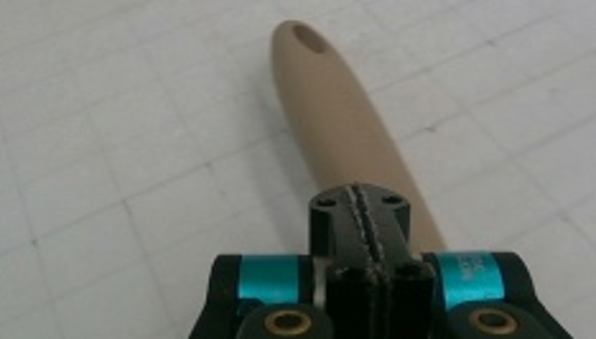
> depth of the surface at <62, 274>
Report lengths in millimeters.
133 millimeters
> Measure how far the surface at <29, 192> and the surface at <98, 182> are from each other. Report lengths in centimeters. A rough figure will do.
2 centimeters
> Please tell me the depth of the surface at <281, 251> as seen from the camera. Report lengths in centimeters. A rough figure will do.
13 centimeters
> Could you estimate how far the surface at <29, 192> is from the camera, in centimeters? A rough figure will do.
15 centimeters
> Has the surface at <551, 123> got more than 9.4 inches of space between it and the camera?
no
